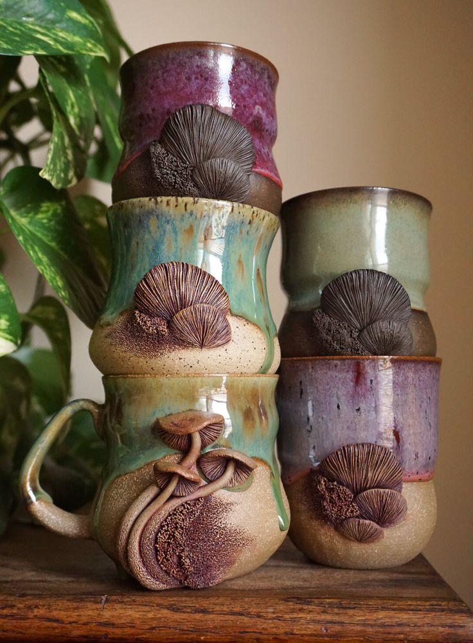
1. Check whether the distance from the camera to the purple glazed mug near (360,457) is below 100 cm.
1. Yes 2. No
1.
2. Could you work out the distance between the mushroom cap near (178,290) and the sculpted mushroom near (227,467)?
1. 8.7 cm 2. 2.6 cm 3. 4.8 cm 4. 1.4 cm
1.
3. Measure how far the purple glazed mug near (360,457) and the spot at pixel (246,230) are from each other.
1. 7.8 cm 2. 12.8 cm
2.
